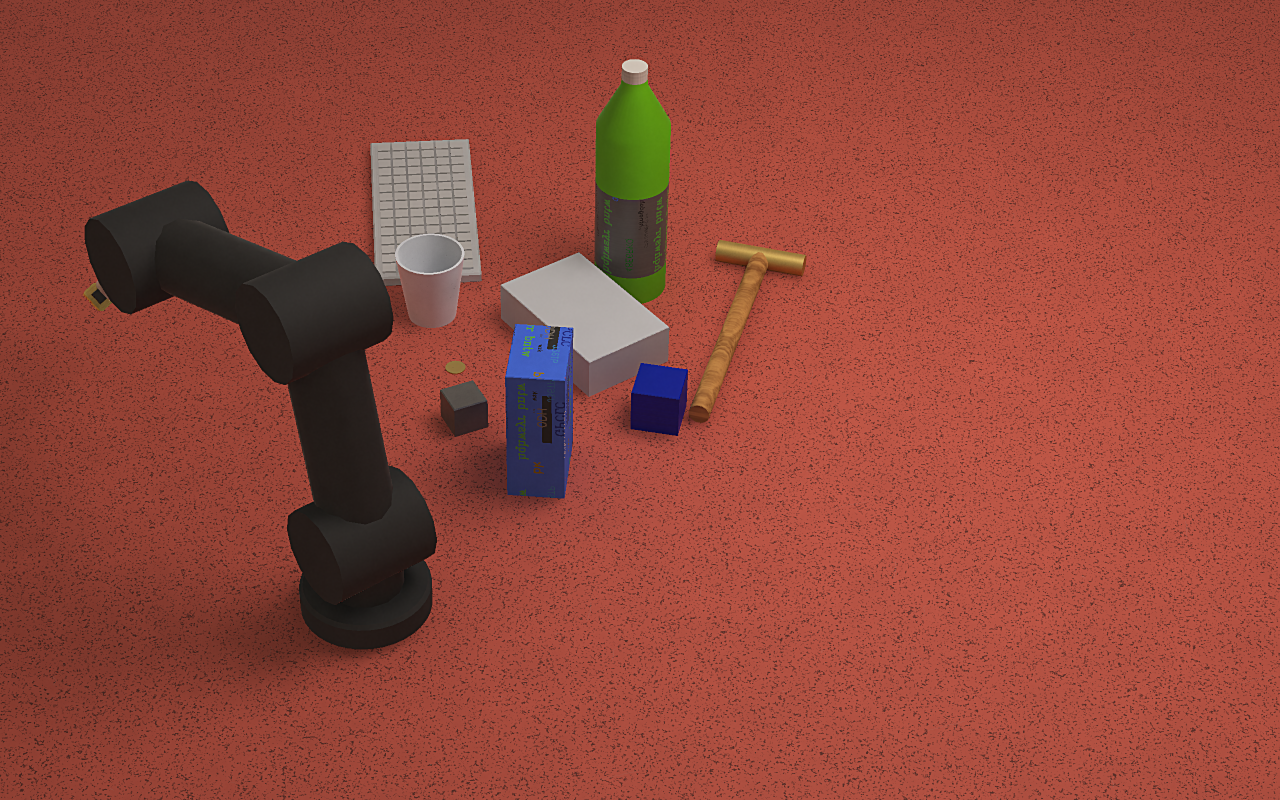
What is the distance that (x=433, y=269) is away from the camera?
2.81m

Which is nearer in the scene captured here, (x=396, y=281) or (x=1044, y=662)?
(x=1044, y=662)

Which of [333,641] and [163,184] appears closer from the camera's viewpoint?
[333,641]

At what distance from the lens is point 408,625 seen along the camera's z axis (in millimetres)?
2380

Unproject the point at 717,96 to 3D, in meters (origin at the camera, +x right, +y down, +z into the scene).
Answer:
(0.107, -0.418, 3.205)

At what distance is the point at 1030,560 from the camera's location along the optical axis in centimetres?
250.4

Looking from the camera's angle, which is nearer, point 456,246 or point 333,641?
point 333,641

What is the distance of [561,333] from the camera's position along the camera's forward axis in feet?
8.26

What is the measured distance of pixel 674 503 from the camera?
2.56 metres

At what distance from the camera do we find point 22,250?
113.99 inches

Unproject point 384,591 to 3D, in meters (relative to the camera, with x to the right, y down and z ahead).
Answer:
(-0.260, 0.195, 2.372)

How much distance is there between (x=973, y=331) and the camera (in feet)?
9.22

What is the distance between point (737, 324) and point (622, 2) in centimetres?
80.6

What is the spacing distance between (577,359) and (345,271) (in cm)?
52.2

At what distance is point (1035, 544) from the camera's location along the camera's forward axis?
8.279 ft

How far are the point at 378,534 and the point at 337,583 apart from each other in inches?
2.49

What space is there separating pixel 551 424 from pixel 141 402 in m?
0.51
